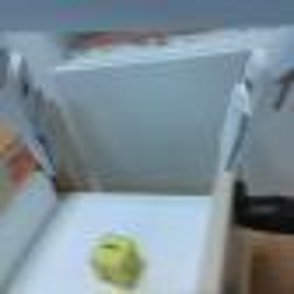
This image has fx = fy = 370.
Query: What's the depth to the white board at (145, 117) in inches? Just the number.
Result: 20.1
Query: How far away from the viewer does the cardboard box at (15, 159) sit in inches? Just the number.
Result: 14.9
